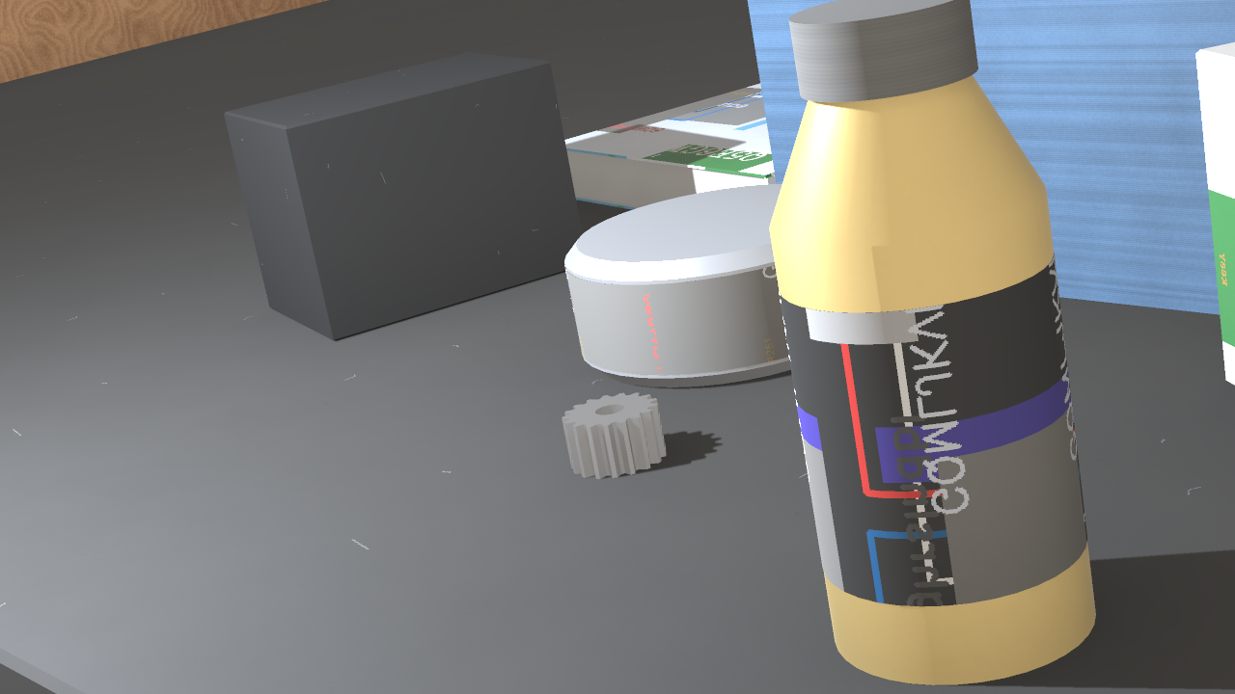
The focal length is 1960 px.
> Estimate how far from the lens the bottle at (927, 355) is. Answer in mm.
Around 320 mm
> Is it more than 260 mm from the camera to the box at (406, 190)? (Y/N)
Y
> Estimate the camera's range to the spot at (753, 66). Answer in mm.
Around 1005 mm
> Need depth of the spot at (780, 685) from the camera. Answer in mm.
Around 348 mm
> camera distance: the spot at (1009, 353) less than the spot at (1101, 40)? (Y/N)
Y
